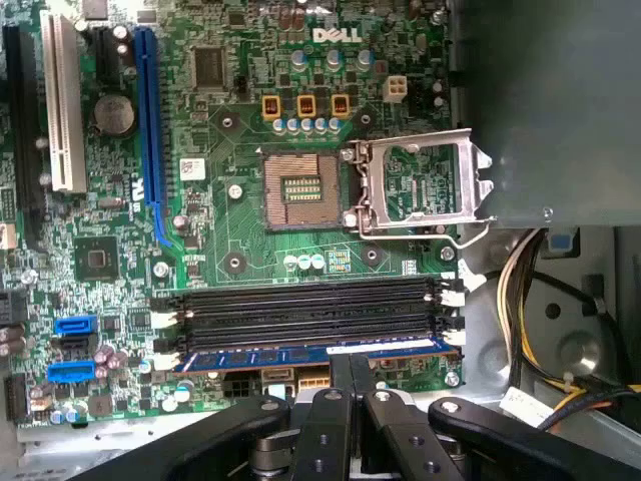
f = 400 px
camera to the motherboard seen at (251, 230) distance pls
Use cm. 21.4cm
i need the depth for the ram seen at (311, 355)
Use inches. 7.9in
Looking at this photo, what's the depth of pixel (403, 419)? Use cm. 10.1cm
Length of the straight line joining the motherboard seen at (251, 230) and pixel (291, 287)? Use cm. 3.7cm
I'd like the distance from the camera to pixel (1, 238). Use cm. 20.0cm
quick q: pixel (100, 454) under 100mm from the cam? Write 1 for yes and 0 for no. 0
